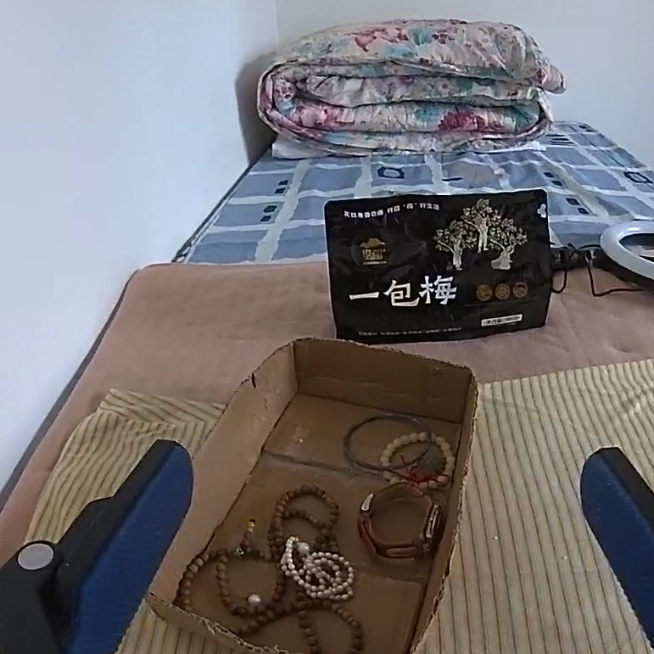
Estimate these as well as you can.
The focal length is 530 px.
Prompt: In the real world, how long is the black snack bag? Round it.
Response: roughly 23 centimetres

Prompt: Which object has the greater depth, the cardboard box at [277, 435] or the black snack bag?
Response: the black snack bag

Prompt: The black snack bag — how wide is it in reality? Round it.
Response: roughly 15 centimetres

